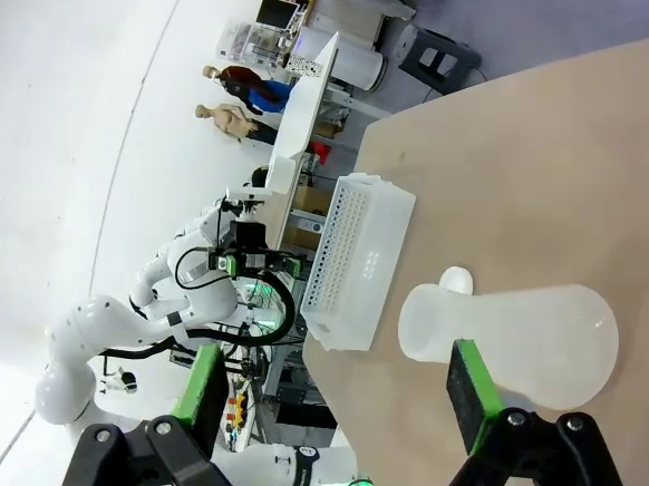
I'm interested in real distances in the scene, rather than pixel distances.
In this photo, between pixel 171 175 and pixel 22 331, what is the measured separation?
8.105 ft

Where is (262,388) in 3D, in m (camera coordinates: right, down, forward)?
(-0.300, 0.707, 1.861)

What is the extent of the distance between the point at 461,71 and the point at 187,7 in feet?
10.532

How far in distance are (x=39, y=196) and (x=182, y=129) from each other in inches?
67.63

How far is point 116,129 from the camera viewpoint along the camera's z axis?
368.3cm

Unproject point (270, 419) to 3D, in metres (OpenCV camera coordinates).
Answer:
(-0.308, 1.008, 2.140)

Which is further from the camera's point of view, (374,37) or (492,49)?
(374,37)

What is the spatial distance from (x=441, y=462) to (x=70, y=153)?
4.364 meters

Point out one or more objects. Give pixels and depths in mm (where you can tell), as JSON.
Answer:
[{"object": "empty translucent conical flask", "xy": [511, 338], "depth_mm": 232}, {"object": "small white cap", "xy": [455, 282]}, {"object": "white mesh basket", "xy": [360, 259]}]

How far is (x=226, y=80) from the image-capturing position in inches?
148.05

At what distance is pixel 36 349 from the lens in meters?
3.508

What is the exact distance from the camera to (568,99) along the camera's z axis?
0.356 metres

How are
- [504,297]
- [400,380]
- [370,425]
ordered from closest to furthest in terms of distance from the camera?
1. [504,297]
2. [400,380]
3. [370,425]

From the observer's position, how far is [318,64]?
5.786ft

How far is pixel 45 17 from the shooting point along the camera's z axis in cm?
324.5

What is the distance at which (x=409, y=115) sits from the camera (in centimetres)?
73.3

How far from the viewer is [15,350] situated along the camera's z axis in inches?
130.76

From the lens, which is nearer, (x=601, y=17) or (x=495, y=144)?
(x=495, y=144)
